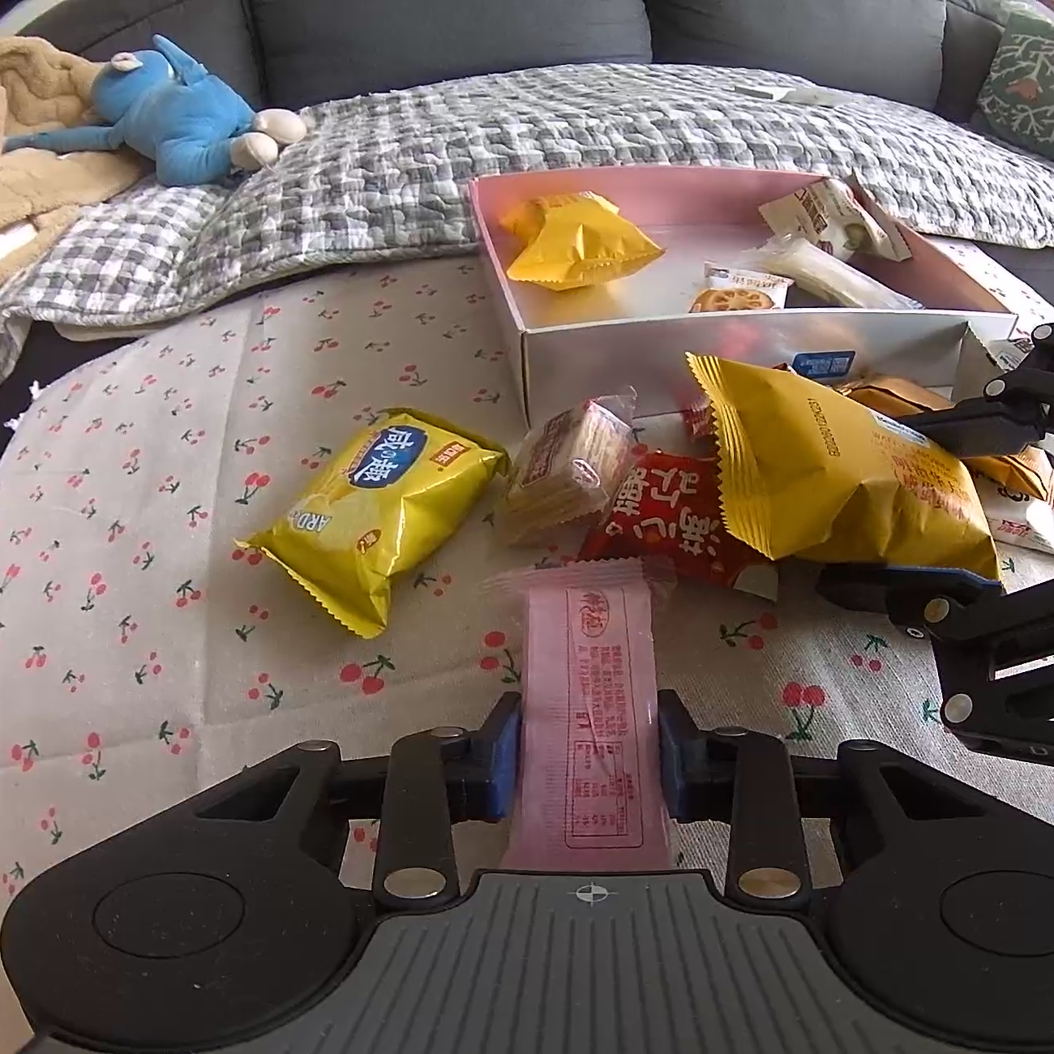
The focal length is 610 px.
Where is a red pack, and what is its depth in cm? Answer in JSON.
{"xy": [674, 519], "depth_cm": 17.6}
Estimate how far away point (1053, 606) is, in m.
0.101
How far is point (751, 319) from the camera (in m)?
0.208
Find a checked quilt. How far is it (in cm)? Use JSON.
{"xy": [511, 113], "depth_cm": 39.4}
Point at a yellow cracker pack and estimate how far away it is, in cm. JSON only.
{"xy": [373, 503], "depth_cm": 18.3}
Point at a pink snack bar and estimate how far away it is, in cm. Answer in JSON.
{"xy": [588, 664], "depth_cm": 14.0}
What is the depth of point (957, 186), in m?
0.399
